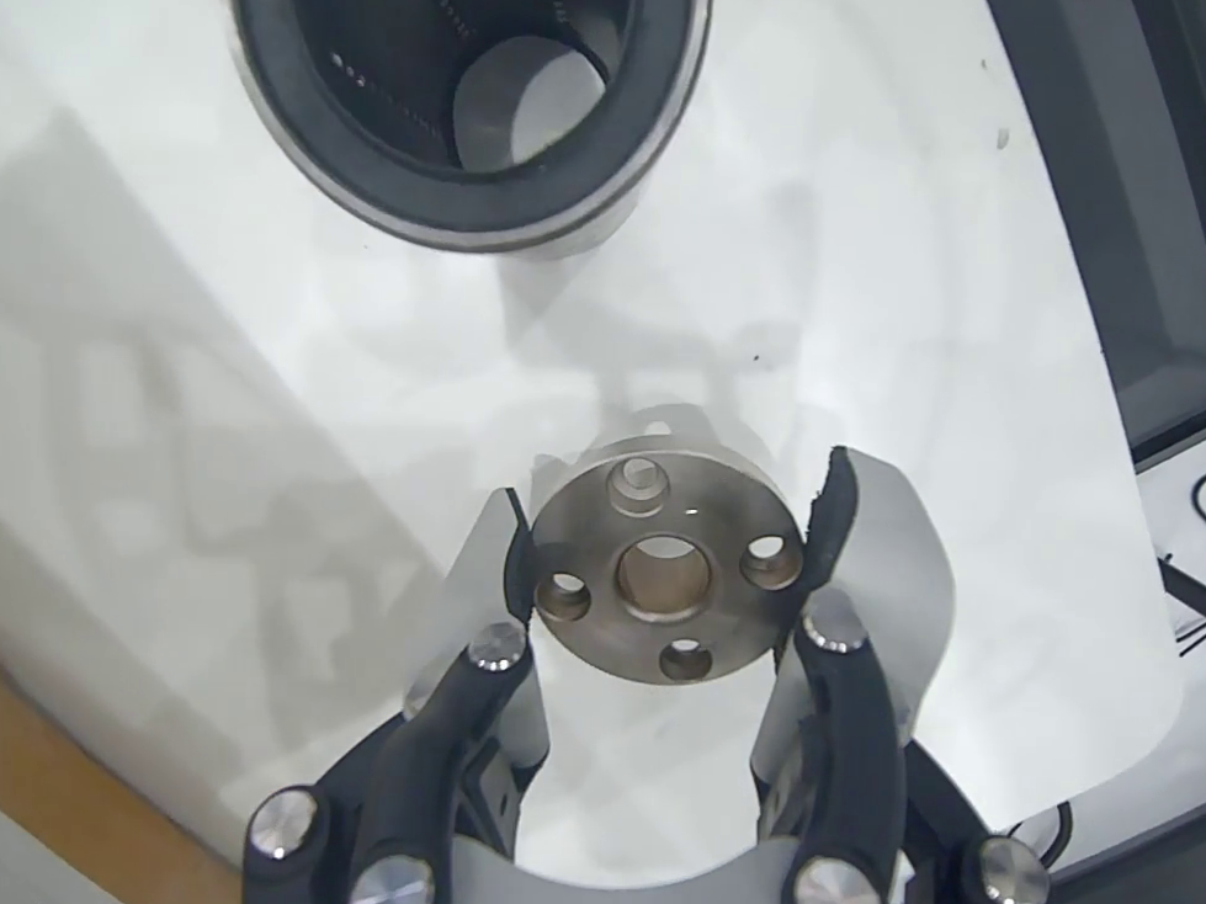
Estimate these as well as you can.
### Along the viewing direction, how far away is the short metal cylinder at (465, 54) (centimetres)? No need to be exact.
Roughly 11 cm.

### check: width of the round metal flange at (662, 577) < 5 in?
Yep.

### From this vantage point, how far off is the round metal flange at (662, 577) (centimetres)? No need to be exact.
12 cm or so.

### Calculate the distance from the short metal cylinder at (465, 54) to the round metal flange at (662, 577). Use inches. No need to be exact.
4 in

